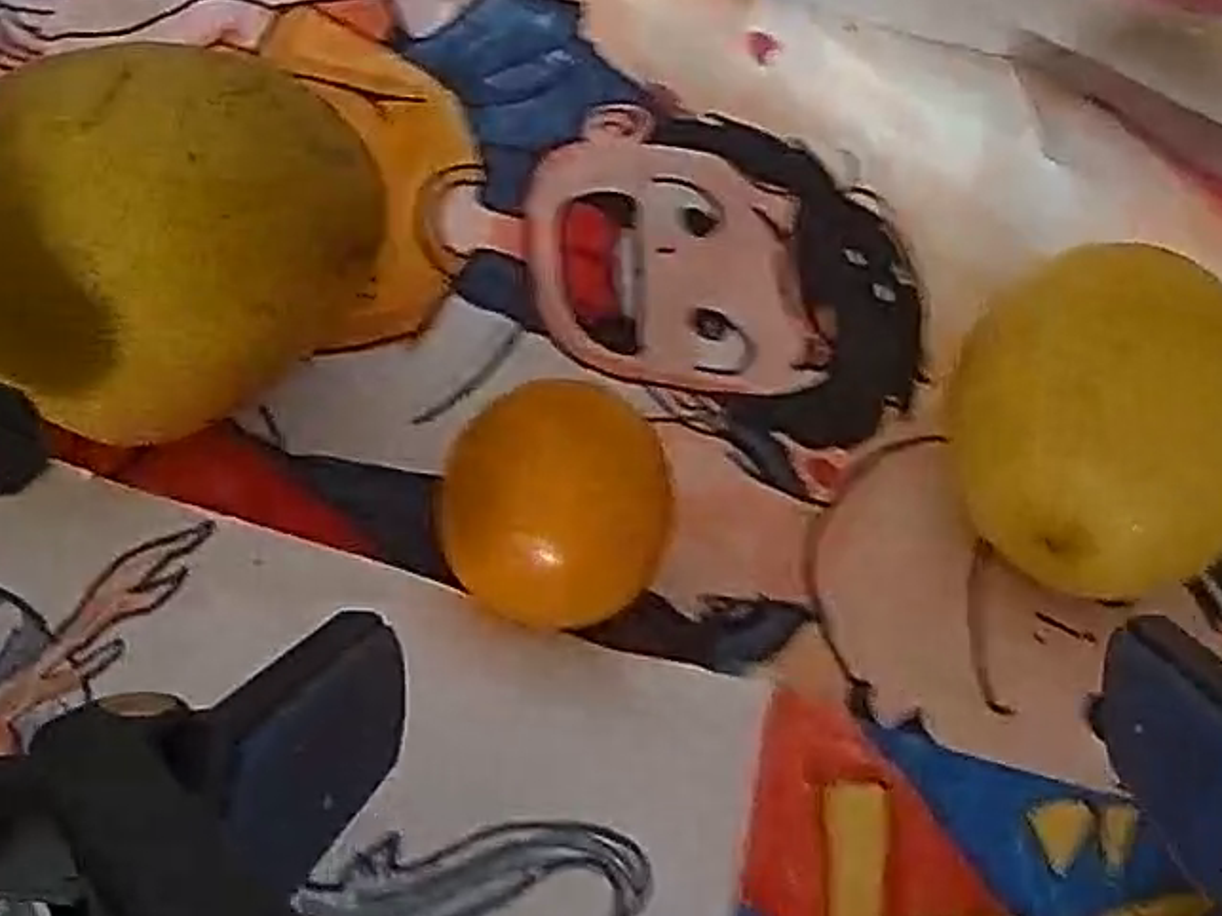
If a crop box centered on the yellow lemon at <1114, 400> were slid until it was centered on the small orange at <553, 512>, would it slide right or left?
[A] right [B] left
B
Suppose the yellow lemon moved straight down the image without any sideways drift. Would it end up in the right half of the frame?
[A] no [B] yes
B
